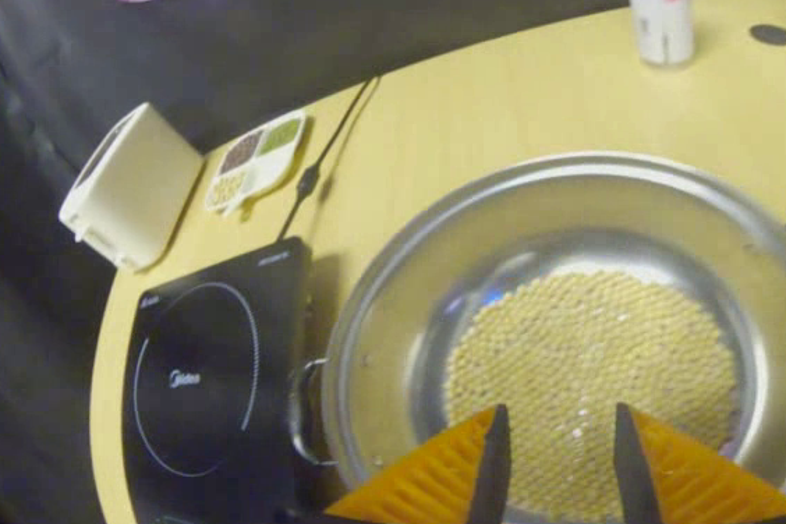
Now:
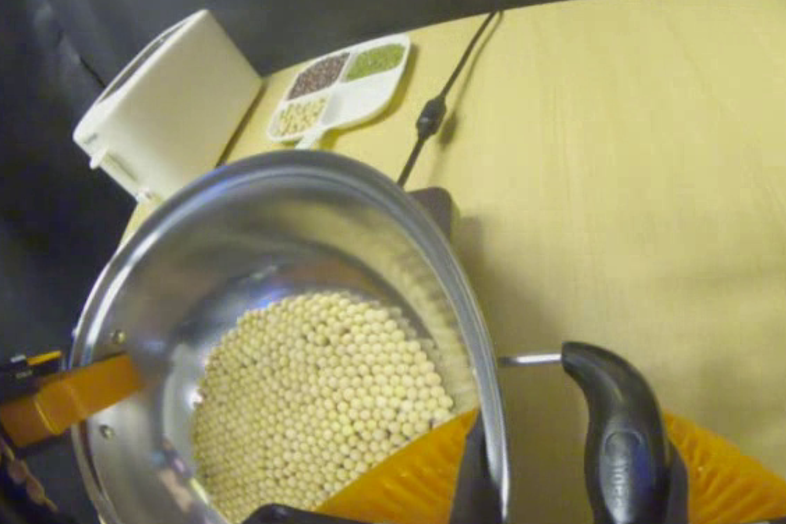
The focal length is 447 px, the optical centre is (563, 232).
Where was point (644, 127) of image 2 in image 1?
[462, 166]
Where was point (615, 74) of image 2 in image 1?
[450, 123]
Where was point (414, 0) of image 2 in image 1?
[305, 77]
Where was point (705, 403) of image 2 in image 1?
[483, 386]
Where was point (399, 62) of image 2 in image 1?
[296, 135]
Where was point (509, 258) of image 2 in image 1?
[356, 284]
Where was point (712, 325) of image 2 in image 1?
[492, 322]
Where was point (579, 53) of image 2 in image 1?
[426, 108]
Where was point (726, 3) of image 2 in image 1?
[563, 35]
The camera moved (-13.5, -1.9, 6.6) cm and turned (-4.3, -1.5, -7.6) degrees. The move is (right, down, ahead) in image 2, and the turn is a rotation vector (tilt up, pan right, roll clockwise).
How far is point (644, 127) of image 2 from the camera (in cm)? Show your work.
Match in image 1: (462, 166)
Lens distortion: too large to triangulate
Estimated depth ~ 33.6 cm
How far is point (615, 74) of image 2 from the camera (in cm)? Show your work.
Match in image 1: (450, 123)
Lens distortion: too large to triangulate
Estimated depth ~ 37.9 cm
